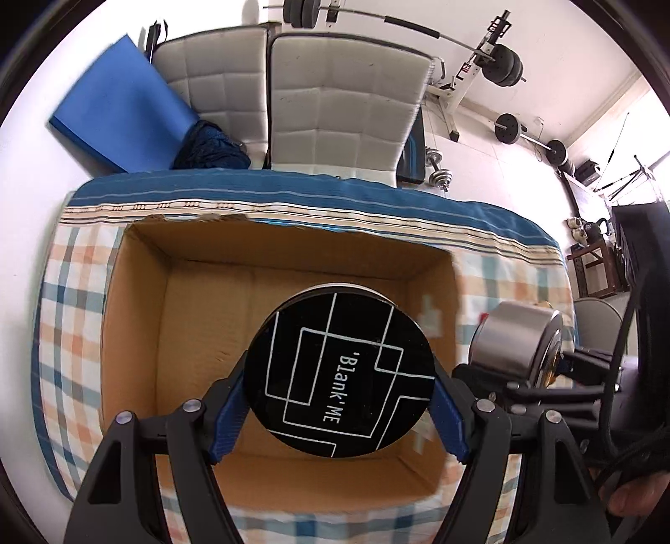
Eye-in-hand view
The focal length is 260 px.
How far into the scene is the spot at x=336, y=199, counting from the camera?
Answer:
approximately 14.2 in
Report the depth value at the spot at x=498, y=319.
Answer:
approximately 5.5 in
Give me the depth of the spot at x=283, y=375.
Answer:
approximately 3.4 in
Looking at this photo, what's the depth of the spot at x=532, y=193?
Answer:
approximately 59.2 in
depth check: the spot at x=272, y=115 vs the spot at x=183, y=204, which is farther
Answer:
the spot at x=272, y=115
